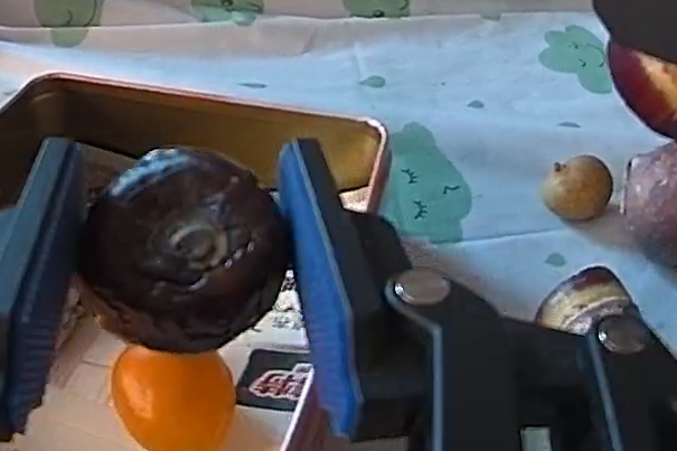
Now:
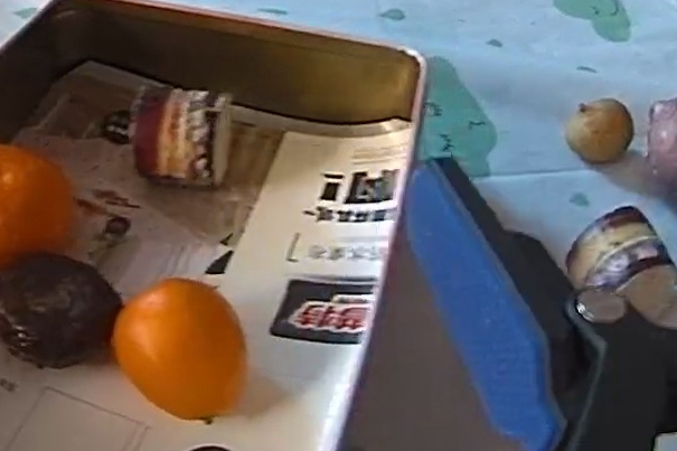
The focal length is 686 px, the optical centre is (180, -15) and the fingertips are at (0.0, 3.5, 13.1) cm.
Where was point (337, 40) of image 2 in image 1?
[298, 114]
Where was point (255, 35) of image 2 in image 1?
[221, 111]
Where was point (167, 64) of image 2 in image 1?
[140, 141]
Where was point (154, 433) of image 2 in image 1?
out of view
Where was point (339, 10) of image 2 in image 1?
[318, 81]
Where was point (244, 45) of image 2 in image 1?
[210, 121]
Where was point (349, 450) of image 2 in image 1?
out of view
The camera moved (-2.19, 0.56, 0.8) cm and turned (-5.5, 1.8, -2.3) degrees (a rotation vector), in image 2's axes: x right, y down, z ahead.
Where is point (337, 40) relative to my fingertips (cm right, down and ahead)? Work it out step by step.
Same point in image 1: (298, 114)
Lens distortion: small
With the camera's turn undone = (298, 114) rotated by (5.5, -1.8, 2.3) degrees = (271, 50)
Shift in x = 271 - 337 = -66 px
Pixels from centre = 271 - 180 = 91 px
Depth = (focal length * move right - pixels from centre * move ahead) / shift = (686 * (-2.19) - 91 * 0.8) / (-66) = (-1502.34 - 72.8) / (-66) = -1575.14 / (-66) = 23.9 cm
Right of the camera = (x - centre x) * depth / focal length = (337 - 180) * 23.9 / 686 = 5.5 cm
Down from the camera = (y - centre y) * depth / focal length = (40 - (-15)) * 23.9 / 686 = 1.9 cm
Offset = (right, down, depth) - fingertips = (5.5, 1.9, 23.9) - (0.0, 3.5, 13.1) = (5.5, -1.6, 10.8) cm
Between the fingers? no
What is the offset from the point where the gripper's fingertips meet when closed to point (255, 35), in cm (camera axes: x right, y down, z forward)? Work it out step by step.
Same point in image 1: (221, 111)
Lens distortion: small
With the camera's turn undone = (221, 111) rotated by (5.5, -1.8, 2.3) degrees = (195, 45)
Shift in x = 195 - 255 = -60 px
Pixels from centre = 195 - 180 = 15 px
Depth = (focal length * move right - pixels from centre * move ahead) / shift = (686 * (-2.19) - 15 * 0.8) / (-60) = (-1502.34 - 12) / (-60) = -1514.34 / (-60) = 25.2 cm
Right of the camera = (x - centre x) * depth / focal length = (255 - 180) * 25.2 / 686 = 2.8 cm
Down from the camera = (y - centre y) * depth / focal length = (35 - (-15)) * 25.2 / 686 = 1.8 cm
Offset = (right, down, depth) - fingertips = (2.8, 1.8, 25.2) - (0.0, 3.5, 13.1) = (2.8, -1.7, 12.1) cm
Between the fingers? no
